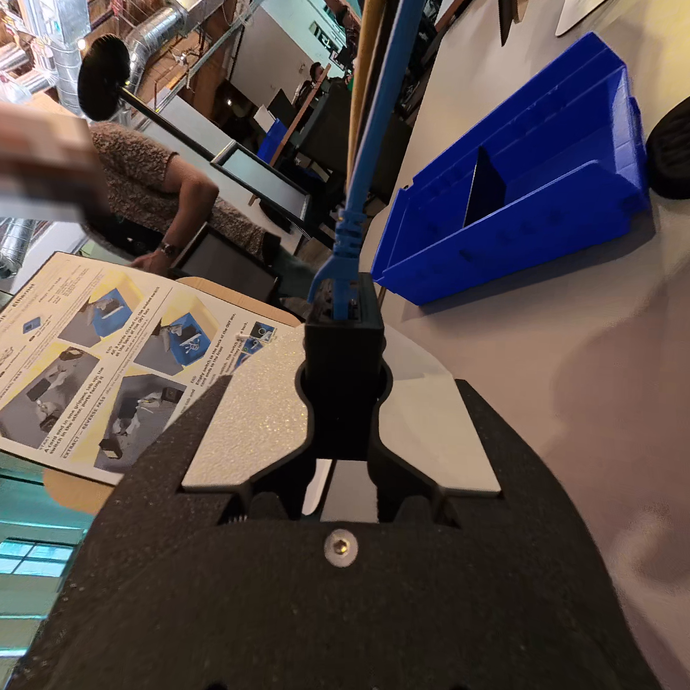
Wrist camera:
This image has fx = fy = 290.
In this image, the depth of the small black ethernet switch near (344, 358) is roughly 8.9 cm.
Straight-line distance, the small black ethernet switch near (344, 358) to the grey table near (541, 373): 26.9 cm.
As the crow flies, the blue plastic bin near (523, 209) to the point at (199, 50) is 676.2 cm.
